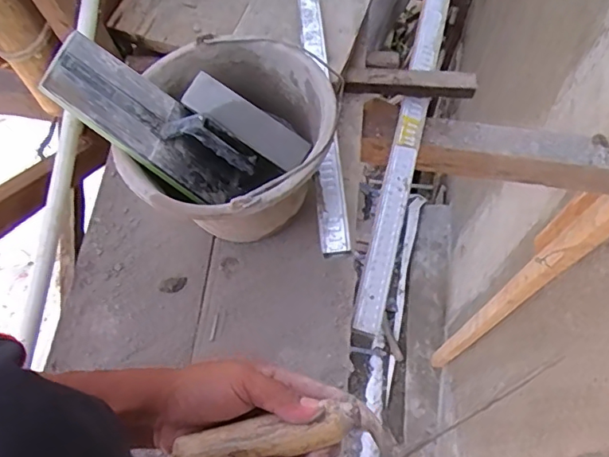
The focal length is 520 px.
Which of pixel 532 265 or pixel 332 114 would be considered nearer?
pixel 332 114

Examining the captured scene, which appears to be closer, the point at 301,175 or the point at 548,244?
the point at 301,175

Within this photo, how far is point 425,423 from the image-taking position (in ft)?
6.87

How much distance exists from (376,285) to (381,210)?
0.11 metres

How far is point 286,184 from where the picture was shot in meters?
0.53

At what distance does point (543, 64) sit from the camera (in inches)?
62.33

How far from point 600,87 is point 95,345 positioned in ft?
3.60

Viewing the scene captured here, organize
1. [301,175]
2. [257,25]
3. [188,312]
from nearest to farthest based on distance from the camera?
1. [301,175]
2. [188,312]
3. [257,25]

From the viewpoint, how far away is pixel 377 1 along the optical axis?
265.7cm

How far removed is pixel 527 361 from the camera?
1.25m

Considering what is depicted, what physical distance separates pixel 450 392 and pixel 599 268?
1.23 meters

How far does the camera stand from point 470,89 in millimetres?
790

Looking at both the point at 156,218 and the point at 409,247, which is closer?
the point at 156,218

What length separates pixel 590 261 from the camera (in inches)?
40.00

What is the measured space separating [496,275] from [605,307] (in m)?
0.73

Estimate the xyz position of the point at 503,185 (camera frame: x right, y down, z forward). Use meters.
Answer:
(0.666, -0.143, 1.762)

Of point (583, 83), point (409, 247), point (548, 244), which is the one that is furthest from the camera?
point (409, 247)

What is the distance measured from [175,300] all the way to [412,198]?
2285 mm

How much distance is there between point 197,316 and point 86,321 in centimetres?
14.7

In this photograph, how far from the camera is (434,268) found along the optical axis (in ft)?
8.35

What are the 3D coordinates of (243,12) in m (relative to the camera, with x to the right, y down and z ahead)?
(-0.100, -0.350, 0.837)

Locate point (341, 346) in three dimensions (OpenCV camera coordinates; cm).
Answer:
(4.5, 14.4, 63.3)

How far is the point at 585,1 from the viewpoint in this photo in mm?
1337
